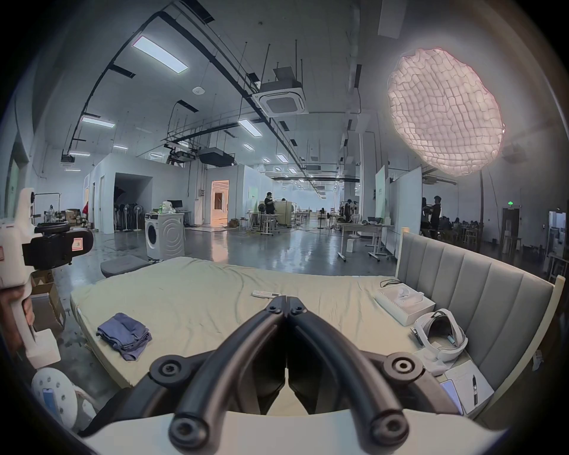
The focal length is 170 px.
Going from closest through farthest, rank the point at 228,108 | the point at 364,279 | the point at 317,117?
the point at 364,279 → the point at 228,108 → the point at 317,117

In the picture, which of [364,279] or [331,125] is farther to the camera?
[331,125]

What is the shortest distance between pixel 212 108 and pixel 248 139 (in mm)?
2326

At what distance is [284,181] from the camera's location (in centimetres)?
738.7

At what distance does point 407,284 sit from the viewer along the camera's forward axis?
880 millimetres

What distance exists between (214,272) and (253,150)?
300.49 inches

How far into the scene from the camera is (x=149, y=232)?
2.434m

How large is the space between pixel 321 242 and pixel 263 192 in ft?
13.093

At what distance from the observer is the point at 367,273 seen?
247.3 cm

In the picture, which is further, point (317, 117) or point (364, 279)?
point (317, 117)

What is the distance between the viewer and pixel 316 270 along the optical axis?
2691 millimetres

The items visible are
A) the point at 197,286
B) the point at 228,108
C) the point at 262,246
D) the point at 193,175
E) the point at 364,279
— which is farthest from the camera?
the point at 193,175

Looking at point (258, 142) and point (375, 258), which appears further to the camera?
point (258, 142)

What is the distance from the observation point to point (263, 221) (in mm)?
6506

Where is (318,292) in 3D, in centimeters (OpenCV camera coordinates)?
(20.0, 38.3, 94.1)

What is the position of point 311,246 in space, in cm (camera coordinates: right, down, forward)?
(73.4, 49.3, 445.0)

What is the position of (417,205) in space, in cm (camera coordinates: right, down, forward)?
(223.6, -38.3, 226.0)

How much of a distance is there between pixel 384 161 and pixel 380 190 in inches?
93.91

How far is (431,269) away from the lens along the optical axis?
65.2 cm

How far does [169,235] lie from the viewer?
2.515m

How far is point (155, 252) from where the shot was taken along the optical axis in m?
2.389

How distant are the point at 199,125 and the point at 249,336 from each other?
27.067 ft

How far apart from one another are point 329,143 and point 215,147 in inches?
201.26
